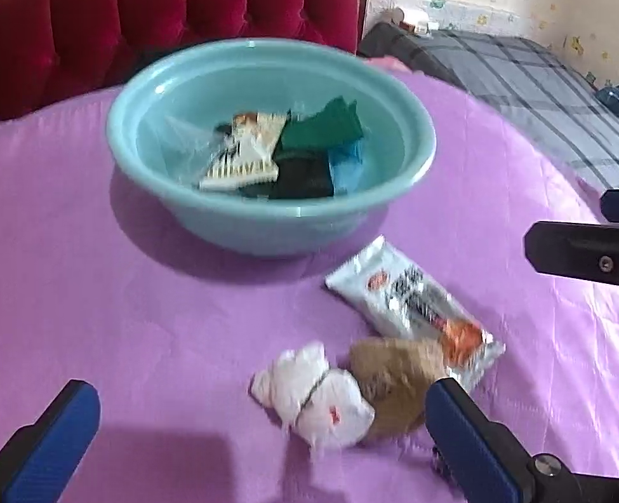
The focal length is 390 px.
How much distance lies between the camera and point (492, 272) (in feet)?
1.09

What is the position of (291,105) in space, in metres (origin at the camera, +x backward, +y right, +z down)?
(-0.410, -0.017, -0.161)

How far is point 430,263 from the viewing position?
333 millimetres

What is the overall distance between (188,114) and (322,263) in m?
0.20

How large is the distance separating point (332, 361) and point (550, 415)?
0.626 feet

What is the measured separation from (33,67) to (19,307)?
874mm

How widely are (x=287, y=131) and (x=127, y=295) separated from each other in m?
0.21

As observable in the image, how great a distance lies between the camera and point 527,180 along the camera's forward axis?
0.43 meters

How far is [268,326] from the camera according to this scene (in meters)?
0.28

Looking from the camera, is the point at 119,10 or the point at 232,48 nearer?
the point at 232,48

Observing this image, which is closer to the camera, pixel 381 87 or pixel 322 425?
pixel 322 425

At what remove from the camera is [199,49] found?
355 millimetres

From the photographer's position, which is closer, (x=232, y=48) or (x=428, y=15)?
(x=232, y=48)

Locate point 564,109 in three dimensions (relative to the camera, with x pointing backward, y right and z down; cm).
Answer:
(-120.1, 99.5, -54.7)

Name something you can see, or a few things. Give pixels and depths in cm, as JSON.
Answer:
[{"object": "light blue basin", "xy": [165, 130], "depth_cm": 32.7}, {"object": "purple quilted cover", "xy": [44, 276], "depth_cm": 26.8}, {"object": "white snack packet", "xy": [412, 305], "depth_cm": 28.8}]

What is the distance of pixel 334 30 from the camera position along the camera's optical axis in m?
1.08

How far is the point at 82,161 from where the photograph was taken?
1.175ft

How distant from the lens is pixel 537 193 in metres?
0.42
